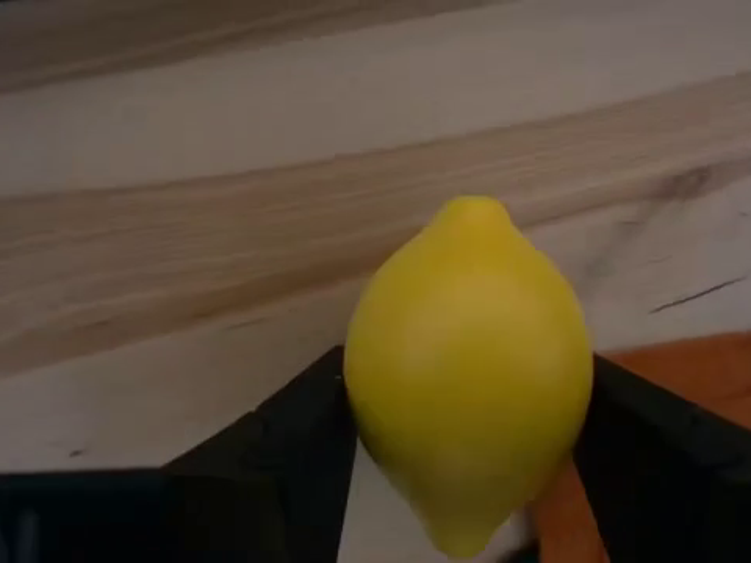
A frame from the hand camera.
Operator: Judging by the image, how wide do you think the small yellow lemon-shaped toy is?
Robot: Probably around 1.8 in.
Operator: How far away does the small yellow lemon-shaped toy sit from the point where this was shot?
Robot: Somewhere near 3.1 in.
